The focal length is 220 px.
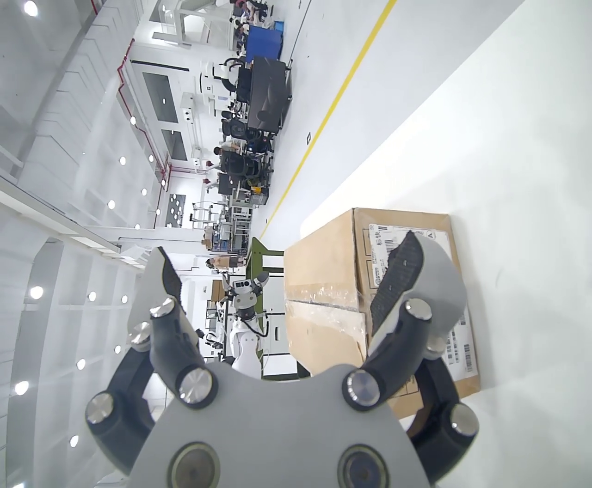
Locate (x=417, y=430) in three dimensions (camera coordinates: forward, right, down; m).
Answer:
(0.063, 0.039, 0.059)

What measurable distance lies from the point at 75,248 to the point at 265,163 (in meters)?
4.274

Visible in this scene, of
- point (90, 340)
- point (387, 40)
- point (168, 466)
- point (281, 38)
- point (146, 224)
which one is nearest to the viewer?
point (168, 466)

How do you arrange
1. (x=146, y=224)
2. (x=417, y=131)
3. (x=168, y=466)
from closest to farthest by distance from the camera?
(x=168, y=466) → (x=417, y=131) → (x=146, y=224)

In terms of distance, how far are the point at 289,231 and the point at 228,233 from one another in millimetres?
3555

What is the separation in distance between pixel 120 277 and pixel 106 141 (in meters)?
3.457

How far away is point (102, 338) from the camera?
5068mm

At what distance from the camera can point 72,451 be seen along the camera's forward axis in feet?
12.437

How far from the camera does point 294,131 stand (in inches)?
125.56

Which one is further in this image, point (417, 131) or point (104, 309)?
point (104, 309)

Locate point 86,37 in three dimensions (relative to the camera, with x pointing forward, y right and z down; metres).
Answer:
(3.616, -3.885, -3.790)

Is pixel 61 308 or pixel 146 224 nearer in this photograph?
pixel 61 308

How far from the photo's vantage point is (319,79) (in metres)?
2.381

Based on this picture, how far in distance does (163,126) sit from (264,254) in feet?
23.558

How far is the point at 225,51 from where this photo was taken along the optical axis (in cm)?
518.5

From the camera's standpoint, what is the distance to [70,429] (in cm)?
383.5

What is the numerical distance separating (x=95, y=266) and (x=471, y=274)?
6584mm

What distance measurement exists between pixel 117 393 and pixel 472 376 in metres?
0.332

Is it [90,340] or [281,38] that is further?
[90,340]

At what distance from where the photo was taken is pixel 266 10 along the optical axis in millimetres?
4196

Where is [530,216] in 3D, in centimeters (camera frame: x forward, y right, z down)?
(21.8, 25.9, -2.2)

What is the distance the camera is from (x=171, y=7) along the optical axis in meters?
4.576

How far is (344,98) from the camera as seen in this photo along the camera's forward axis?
73.88 inches
